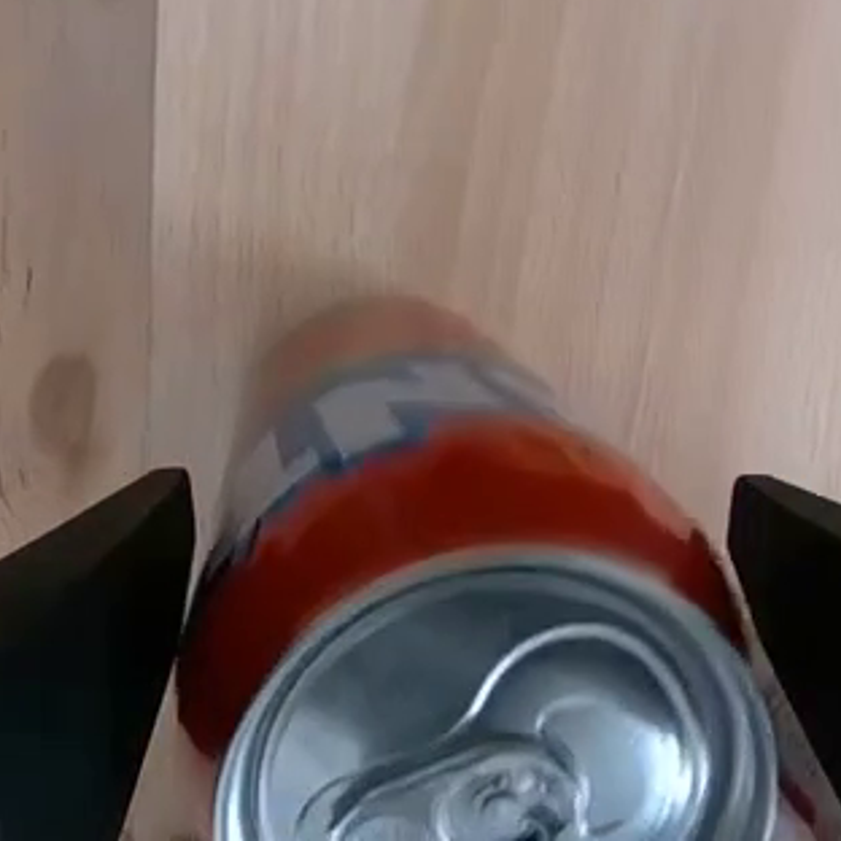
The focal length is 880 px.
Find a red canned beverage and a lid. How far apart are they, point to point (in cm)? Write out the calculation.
Red canned beverage: pixel (467, 675), depth ≈ 8.5 cm
Lid: pixel (513, 702), depth ≈ 8.6 cm
Difference across the image ≈ 0.6 cm
Depth difference = 8.6 - 8.5 = 0.1 cm
Total distance = √(difference across the image² + depth difference²) = √(0.6² + 0.1²) = 0.6 cm
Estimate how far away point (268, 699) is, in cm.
8.3
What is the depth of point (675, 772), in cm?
8.7
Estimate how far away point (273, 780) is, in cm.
8.5
